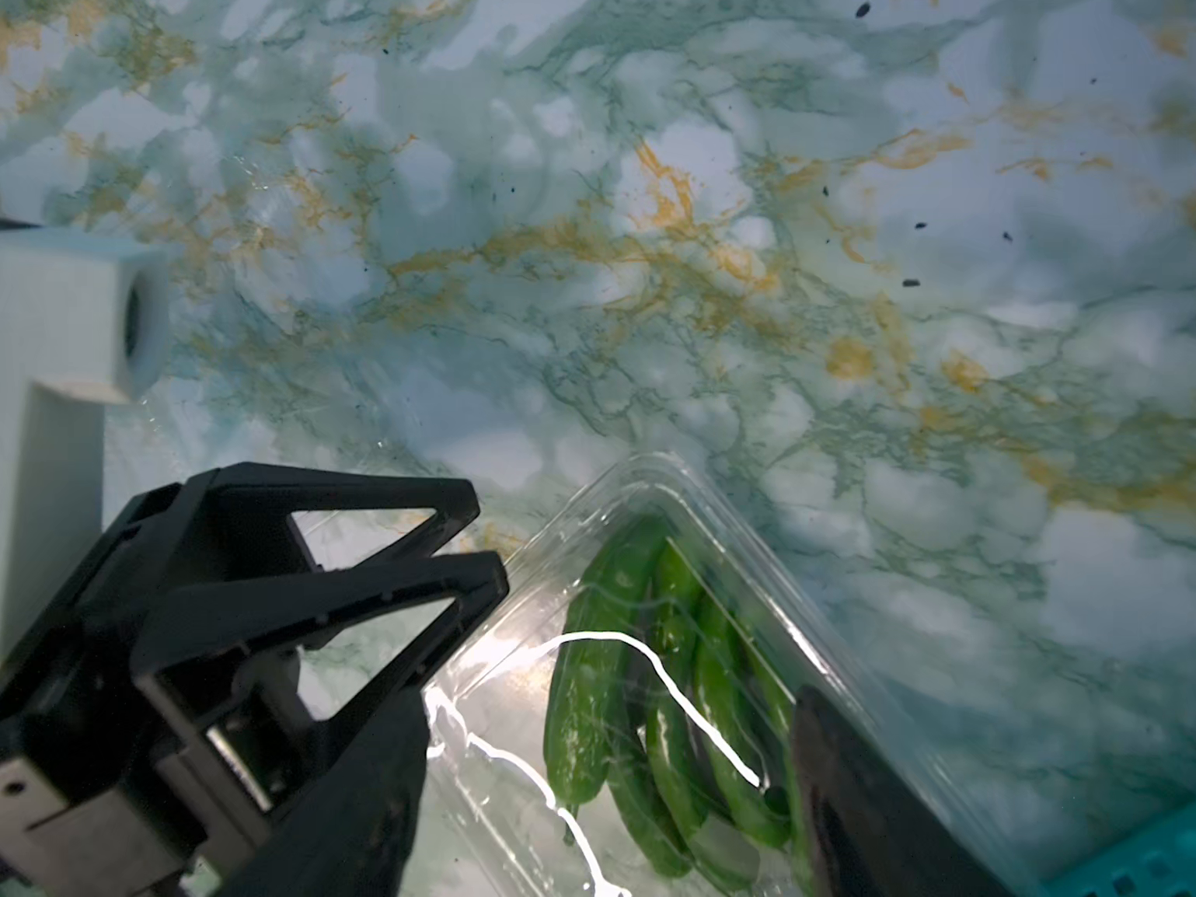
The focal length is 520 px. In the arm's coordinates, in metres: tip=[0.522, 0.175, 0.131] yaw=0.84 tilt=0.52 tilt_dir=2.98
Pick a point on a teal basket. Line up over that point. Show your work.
Teal basket: pixel (1174, 856)
Going straight down, the gripper lands at: (677, 554)
Gap right in the image ~ 0.137 m
Gap up in the image ~ -0.060 m
Image right, in the arm's axes = (cos(yaw), sin(yaw)) = (cos(0.84), sin(0.84)) = (0.667, 0.745)
Image up, in the arm's axes = (-sin(yaw), cos(yaw)) = (-0.745, 0.667)
Move = gap right * image right + gap up * image up = 0.137 * (0.667, 0.745) + (-0.060) * (-0.745, 0.667) = (0.136, 0.062) m
New position = tip + move = (0.522, 0.175) + (0.136, 0.062) = (0.658, 0.237) m
Distance to move = sqrt(0.136**2 + 0.062**2) = 0.149 m
Lined up to begin with (within 0.02 m)? 0.149 >= 0.02, so no
